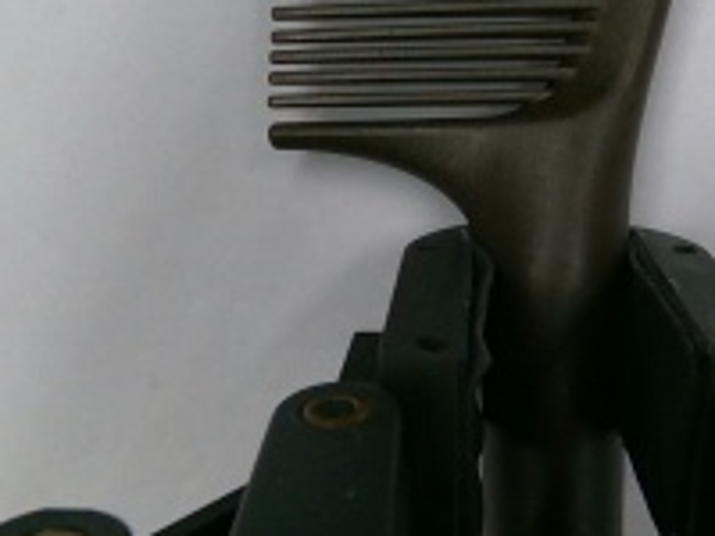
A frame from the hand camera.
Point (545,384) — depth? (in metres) approximately 0.084 m
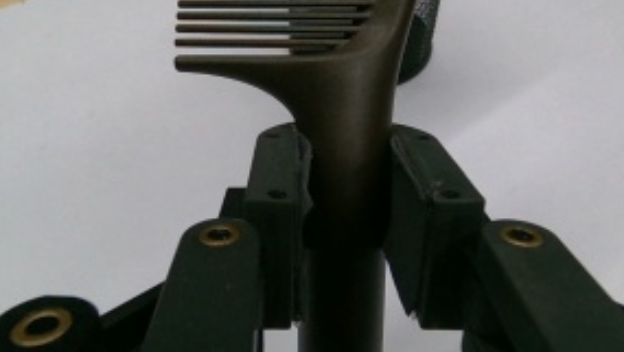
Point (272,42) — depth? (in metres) approximately 0.097 m
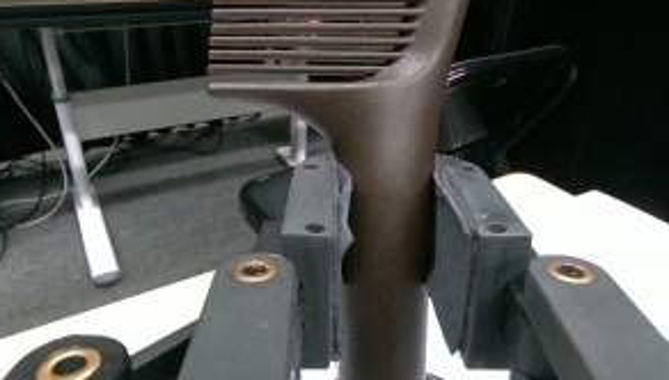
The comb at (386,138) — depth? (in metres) approximately 0.096 m
